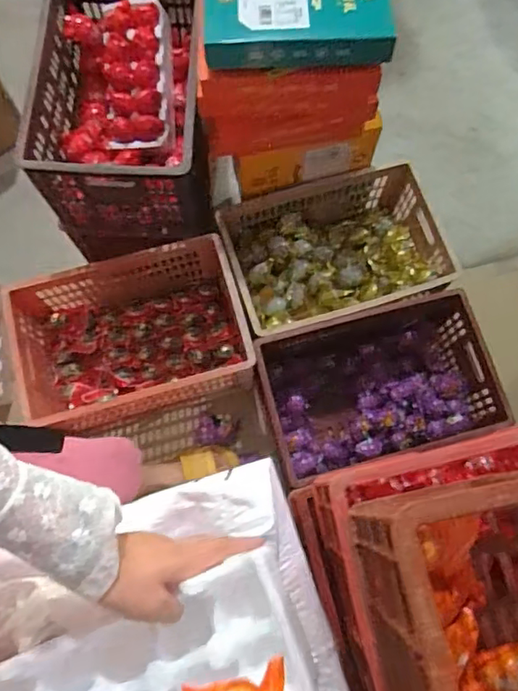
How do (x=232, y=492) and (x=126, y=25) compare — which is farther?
(x=126, y=25)

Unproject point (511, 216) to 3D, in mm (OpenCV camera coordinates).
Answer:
(656, -334, 1425)

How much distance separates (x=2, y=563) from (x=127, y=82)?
3.139 ft

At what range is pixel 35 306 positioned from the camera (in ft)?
4.17

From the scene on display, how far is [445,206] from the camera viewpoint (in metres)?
1.43

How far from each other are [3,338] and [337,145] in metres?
0.89

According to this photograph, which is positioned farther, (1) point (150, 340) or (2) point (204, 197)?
(1) point (150, 340)

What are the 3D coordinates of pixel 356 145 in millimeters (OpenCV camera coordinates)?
(207, -423, 1171)

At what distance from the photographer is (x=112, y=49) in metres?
1.14

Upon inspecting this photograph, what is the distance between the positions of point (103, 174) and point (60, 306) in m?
0.41

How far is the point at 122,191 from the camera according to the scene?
1.07 meters

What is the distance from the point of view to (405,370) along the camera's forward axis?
4.333 feet

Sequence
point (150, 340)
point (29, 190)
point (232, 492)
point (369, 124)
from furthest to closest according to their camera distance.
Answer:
point (29, 190) → point (150, 340) → point (369, 124) → point (232, 492)

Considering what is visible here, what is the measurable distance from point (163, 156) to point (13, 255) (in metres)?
0.68

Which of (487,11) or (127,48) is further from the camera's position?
(487,11)

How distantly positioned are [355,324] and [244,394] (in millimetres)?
313

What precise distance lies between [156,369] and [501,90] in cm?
125.0

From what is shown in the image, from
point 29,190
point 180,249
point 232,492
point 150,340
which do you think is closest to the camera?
point 232,492

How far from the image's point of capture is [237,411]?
133.8cm

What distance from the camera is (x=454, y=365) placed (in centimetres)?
128.5

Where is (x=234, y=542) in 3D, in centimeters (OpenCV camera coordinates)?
(-2.2, 17.3, 49.0)

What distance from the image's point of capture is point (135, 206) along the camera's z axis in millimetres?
1117

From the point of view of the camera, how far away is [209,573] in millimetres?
464
